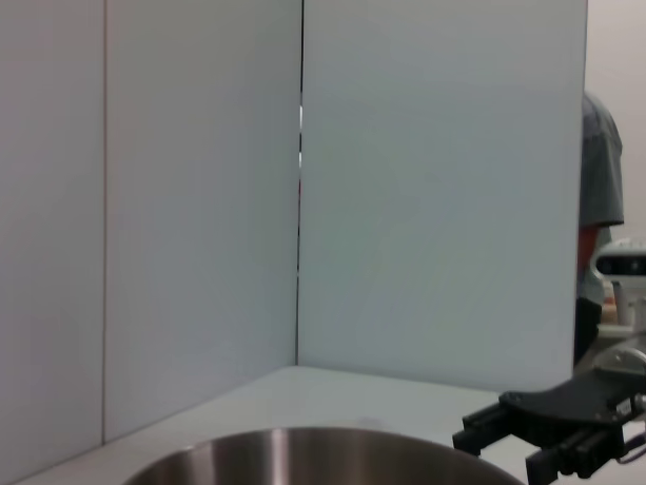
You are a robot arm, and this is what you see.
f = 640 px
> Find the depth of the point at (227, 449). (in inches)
16.1 inches.
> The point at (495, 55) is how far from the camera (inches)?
34.7 inches.
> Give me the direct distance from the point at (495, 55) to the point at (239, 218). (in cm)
41.1 centimeters.
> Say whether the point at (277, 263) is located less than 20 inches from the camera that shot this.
No.
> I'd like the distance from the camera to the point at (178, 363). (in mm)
753 millimeters.
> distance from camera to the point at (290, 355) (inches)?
39.7 inches.
